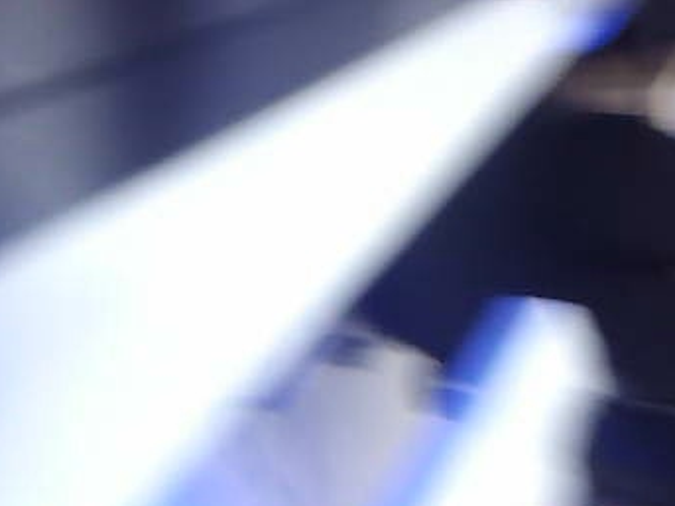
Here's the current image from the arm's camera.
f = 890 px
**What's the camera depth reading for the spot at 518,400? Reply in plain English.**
40.4 centimeters or so.

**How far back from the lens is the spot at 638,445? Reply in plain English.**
Close to 41.2 centimeters.

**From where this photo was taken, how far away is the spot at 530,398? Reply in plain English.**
It's 41.6 centimeters away.

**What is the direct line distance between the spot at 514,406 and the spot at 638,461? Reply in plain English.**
approx 6.4 centimeters

